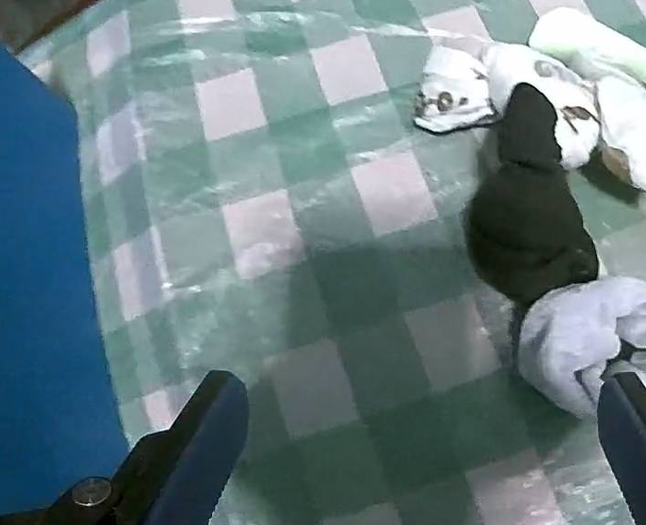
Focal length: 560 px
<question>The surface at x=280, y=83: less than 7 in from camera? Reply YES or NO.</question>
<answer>NO.</answer>
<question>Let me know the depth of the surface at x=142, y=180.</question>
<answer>~25.1 cm.</answer>
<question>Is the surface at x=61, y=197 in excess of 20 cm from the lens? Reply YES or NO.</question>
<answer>YES.</answer>
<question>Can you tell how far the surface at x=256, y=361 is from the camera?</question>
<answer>~22.4 cm.</answer>
